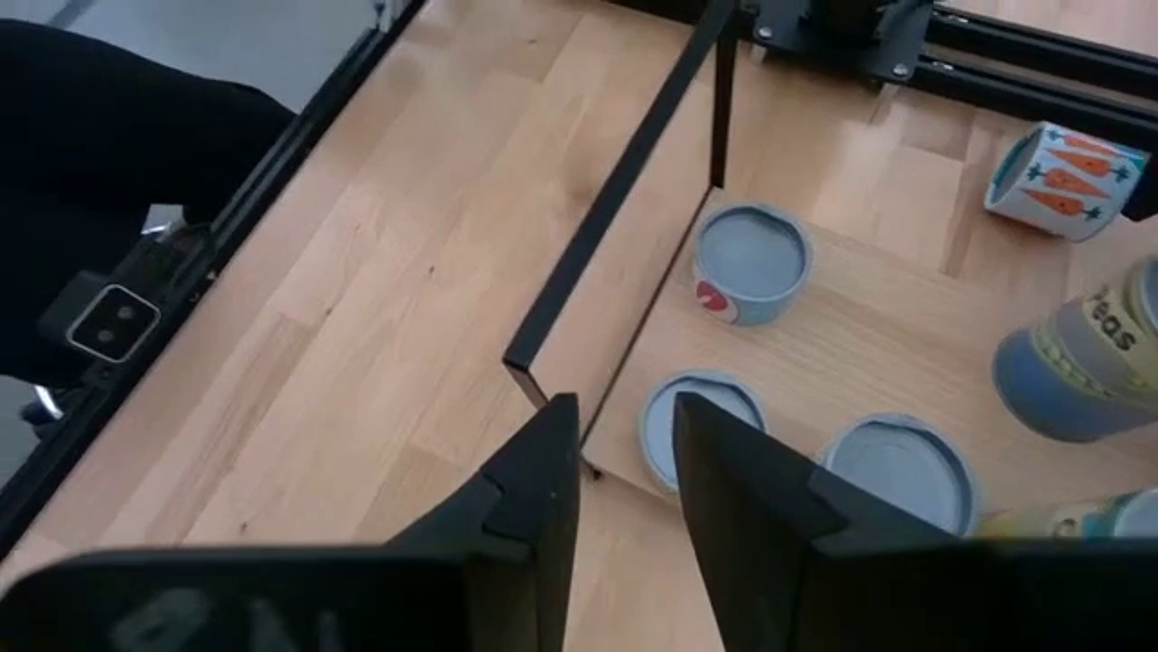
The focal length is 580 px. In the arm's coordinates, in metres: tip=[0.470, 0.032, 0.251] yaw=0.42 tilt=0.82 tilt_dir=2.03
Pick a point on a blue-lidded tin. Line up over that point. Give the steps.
Blue-lidded tin: pixel (1075, 363)
Where the gripper would land: (612, 549)
Gap right in the image ≈ 0.211 m
Gap up in the image ≈ 0.070 m
Image right, in the arm's axes = (cos(yaw), sin(yaw)) = (cos(0.42), sin(0.42)) = (0.913, 0.408)
Image up, in the arm's axes = (-sin(yaw), cos(yaw)) = (-0.408, 0.913)
Move = gap right × image right + gap up × image up = 0.211 × (0.913, 0.408) + 0.070 × (-0.408, 0.913) = (0.164, 0.150) m
Target = tip + move = (0.470, 0.032) + (0.164, 0.150) = (0.634, 0.182) m
Length of the move = √(0.164² + 0.150²) = 0.222 m
Lined up already (within 0.02 m)? 0.222 ≥ 0.02, so no
